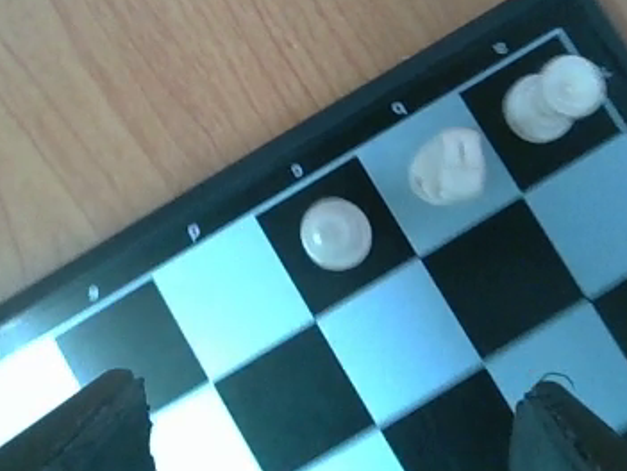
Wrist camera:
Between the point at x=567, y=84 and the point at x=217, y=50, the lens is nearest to the point at x=567, y=84.
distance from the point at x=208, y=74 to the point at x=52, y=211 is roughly 61 mm
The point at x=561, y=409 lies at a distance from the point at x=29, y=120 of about 178 mm.
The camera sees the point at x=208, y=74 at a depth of 205 mm.
